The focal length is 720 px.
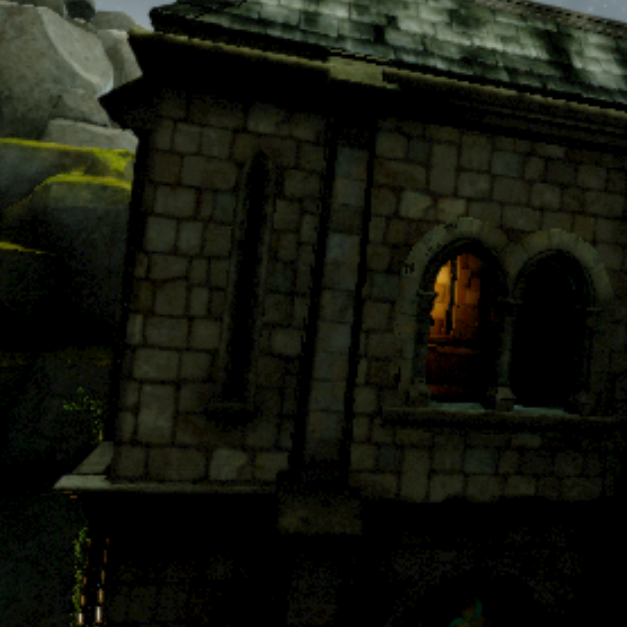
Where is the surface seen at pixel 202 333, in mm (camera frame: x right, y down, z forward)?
(-1008, 170, 7509)

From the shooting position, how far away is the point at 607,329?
7.72 m

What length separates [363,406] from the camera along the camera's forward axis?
296 inches

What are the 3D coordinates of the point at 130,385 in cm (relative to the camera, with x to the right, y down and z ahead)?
(-165, 65, 748)

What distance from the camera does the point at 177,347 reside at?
295 inches

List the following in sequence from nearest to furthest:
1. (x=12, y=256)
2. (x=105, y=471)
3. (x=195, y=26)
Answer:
1. (x=195, y=26)
2. (x=105, y=471)
3. (x=12, y=256)

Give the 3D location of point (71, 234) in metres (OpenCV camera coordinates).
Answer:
(-6.08, -2.17, 20.73)

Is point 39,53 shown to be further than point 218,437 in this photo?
Yes

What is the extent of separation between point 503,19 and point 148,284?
5.28m

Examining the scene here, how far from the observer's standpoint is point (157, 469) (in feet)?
24.7

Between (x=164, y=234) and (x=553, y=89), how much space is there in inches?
175

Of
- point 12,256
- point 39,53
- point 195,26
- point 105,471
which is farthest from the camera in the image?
point 39,53

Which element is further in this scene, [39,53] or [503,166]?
[39,53]

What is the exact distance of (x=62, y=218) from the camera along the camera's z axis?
20692 millimetres

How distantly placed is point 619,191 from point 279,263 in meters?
3.87

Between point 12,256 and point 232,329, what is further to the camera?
point 12,256

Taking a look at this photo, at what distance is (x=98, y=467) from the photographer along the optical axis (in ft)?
26.5

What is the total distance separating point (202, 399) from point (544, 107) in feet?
15.1

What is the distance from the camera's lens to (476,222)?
757 centimetres

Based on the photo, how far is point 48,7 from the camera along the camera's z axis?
3003 centimetres

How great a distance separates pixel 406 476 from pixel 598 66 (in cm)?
545

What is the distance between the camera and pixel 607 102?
8092 mm

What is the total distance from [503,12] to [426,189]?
9.91ft
